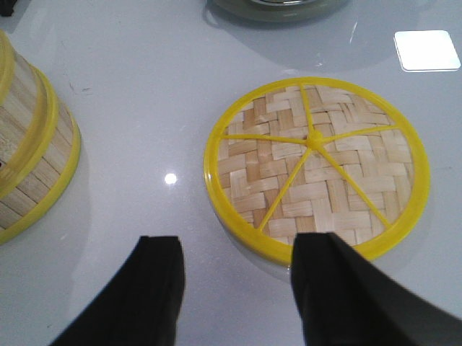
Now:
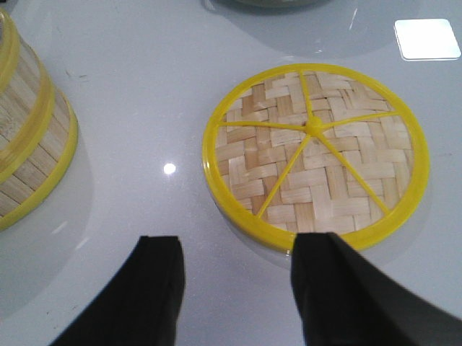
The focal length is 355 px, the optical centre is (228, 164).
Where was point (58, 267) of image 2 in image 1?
[59, 280]
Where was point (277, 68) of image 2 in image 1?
[278, 82]
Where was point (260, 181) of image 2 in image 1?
[262, 194]
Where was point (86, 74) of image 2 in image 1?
[90, 87]
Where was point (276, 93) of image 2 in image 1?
[277, 106]
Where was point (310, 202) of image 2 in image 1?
[311, 215]
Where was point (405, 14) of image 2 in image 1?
[404, 25]
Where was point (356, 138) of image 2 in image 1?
[356, 151]
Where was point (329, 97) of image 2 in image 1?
[330, 111]
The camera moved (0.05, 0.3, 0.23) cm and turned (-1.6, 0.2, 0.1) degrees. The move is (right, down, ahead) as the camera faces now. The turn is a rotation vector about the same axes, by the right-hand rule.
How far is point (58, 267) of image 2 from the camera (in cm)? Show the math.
Same point in image 1: (59, 280)
Lens distortion: small
Without the rotation = (59, 280) rotated by (1.6, -0.2, -0.1) degrees = (59, 270)
Shift in y = 270 - 267 = 3 px, too small to triangulate
Estimated depth: about 33.0 cm
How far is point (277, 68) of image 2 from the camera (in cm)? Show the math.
Same point in image 1: (278, 82)
Lens distortion: small
Without the rotation = (278, 82) rotated by (1.6, -0.2, -0.1) degrees = (277, 71)
Shift in y = 71 - 68 = 3 px, too small to triangulate
Estimated depth: about 41.1 cm
